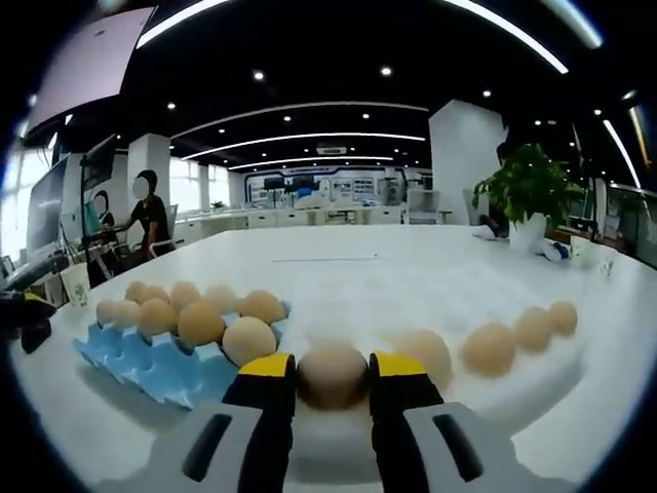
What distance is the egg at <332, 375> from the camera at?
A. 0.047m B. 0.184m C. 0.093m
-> C. 0.093m
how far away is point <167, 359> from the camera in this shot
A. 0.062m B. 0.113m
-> B. 0.113m
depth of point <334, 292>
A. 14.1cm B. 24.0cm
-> B. 24.0cm
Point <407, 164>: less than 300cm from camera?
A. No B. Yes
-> A. No
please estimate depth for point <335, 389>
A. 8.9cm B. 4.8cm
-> A. 8.9cm
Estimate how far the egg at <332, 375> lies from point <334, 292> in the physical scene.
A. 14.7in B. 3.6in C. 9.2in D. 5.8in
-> D. 5.8in
